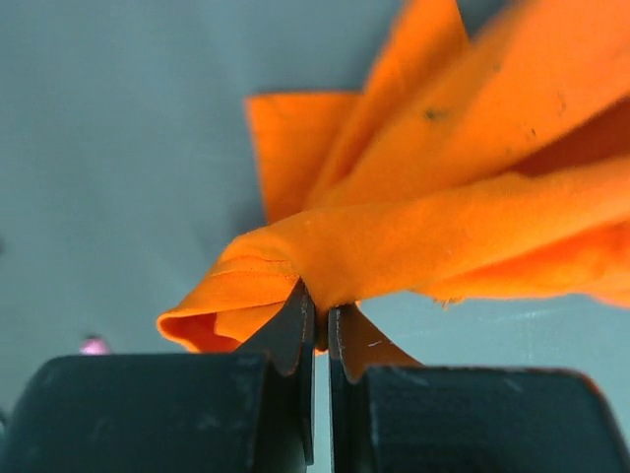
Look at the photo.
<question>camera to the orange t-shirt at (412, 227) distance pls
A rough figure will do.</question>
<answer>0.13 meters</answer>
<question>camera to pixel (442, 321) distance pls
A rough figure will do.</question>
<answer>0.26 meters</answer>
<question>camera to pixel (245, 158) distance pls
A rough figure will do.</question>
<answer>0.22 meters</answer>
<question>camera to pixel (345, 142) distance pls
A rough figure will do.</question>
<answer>0.20 meters</answer>
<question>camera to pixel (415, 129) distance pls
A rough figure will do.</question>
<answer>0.17 meters</answer>
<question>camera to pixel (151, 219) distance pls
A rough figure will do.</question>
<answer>0.24 meters</answer>
